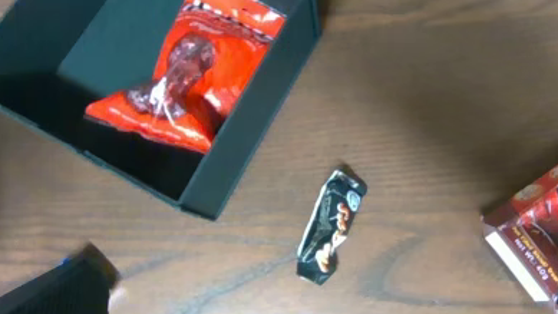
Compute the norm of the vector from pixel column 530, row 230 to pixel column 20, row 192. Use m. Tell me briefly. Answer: From pixel column 530, row 230 to pixel column 20, row 192 it is 0.394 meters.
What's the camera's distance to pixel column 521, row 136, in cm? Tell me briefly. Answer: From where the picture was taken, pixel column 521, row 136 is about 35.6 centimeters away.
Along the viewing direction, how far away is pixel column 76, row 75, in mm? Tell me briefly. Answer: The estimated depth of pixel column 76, row 75 from the camera is 421 millimeters.
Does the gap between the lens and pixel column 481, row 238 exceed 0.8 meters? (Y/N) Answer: N
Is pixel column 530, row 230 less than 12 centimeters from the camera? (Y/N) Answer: N
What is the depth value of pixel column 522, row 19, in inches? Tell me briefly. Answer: The camera sees pixel column 522, row 19 at a depth of 14.9 inches.
